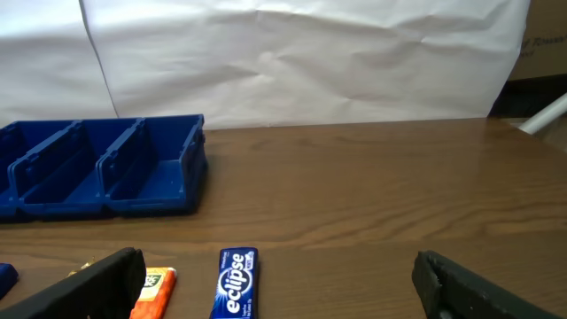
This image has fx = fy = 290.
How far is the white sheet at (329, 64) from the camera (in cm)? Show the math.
Physical size ≈ 80.4 cm
Edge pixels: (104, 64), (514, 64)
Apparent size = 514 - 104 = 410 px
Distance from the camera = focal length × physical size / apparent size = 290 × 80.4 / 410 = 56.9 cm
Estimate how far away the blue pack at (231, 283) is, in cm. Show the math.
Physical size ≈ 3.4 cm
Edge pixels: (217, 283), (254, 283)
Apparent size = 254 - 217 = 37 px
Distance from the camera = focal length × physical size / apparent size = 290 × 3.4 / 37 = 26.6 cm
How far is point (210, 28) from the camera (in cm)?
51.6
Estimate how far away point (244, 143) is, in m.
0.561
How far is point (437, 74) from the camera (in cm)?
59.5
